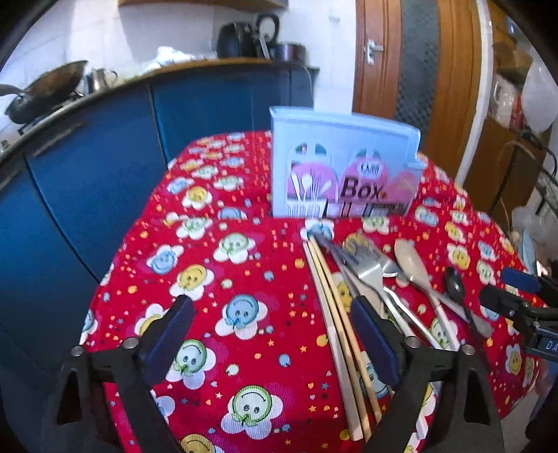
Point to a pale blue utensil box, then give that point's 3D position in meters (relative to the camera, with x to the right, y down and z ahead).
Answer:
(343, 168), at (0.069, -0.070, 0.199)

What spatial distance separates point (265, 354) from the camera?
0.13 metres

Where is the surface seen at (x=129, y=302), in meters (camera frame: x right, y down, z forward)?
(-0.130, 0.058, 0.156)

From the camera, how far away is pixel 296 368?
12.7cm

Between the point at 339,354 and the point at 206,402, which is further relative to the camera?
the point at 339,354

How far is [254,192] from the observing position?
0.28 metres

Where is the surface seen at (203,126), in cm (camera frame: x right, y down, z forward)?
(-24.4, -38.9, 64.6)

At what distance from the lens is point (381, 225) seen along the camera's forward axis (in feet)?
0.74

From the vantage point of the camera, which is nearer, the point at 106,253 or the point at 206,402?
the point at 206,402

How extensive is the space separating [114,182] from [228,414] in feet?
1.92

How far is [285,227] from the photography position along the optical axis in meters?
0.23

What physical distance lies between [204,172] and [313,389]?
31.9cm

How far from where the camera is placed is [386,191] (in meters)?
0.22

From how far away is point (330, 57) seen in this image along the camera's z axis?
1.04m

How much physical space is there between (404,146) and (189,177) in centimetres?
29.4

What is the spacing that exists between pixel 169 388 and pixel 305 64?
1.72m

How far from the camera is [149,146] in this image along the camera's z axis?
49.9 centimetres

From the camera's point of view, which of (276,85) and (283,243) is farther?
(276,85)
